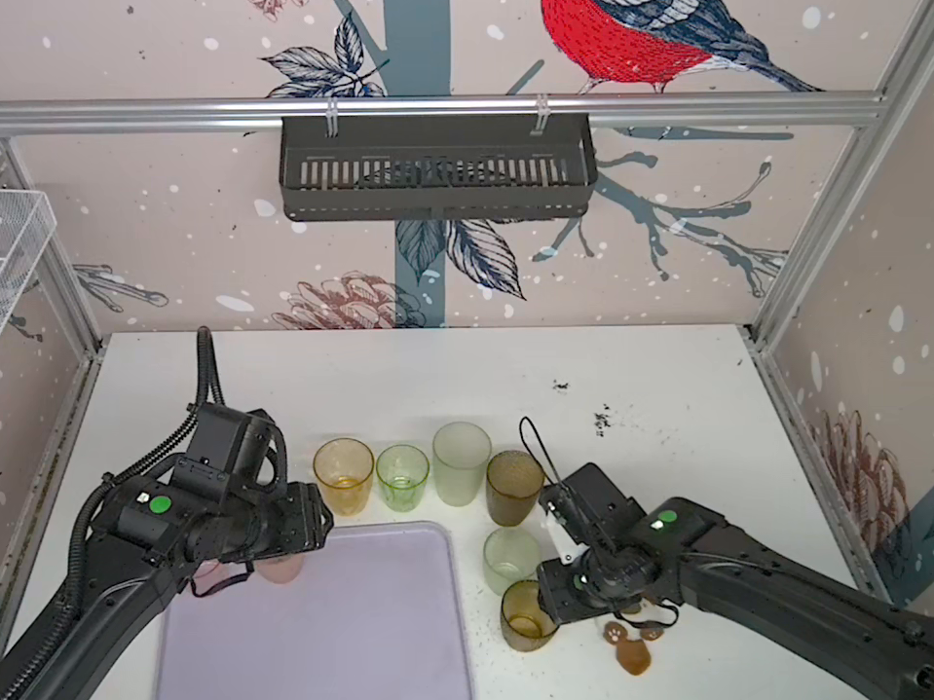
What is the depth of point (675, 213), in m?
1.098
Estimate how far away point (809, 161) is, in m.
1.018
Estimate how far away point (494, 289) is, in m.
1.212
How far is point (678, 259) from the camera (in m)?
1.158
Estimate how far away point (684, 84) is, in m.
0.944
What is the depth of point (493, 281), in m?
1.209
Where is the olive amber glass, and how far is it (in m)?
(525, 625), 0.898 m
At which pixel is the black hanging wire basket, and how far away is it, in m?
(334, 166), 0.952 m
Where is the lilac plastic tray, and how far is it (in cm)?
(372, 633), 89.1 cm
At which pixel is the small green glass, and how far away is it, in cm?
(402, 468), 99.7 cm
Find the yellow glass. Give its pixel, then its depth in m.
(342, 463), 0.980 m
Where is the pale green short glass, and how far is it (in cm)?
(509, 554), 93.6 cm
